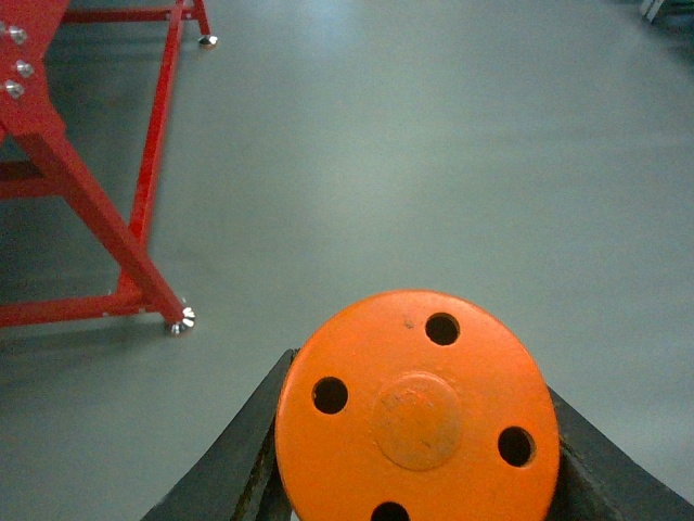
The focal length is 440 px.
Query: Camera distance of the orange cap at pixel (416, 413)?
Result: The camera is 6.9 cm from the orange cap at pixel (416, 413).
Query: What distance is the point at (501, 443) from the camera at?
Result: 7.0 cm.
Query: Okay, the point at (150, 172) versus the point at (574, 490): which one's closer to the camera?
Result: The point at (574, 490) is nearer the lens.
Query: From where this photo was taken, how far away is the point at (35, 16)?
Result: The camera is 58.8 cm from the point at (35, 16).
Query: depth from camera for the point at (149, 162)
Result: About 125.2 cm.
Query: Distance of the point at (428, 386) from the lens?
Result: That's 7.0 cm.
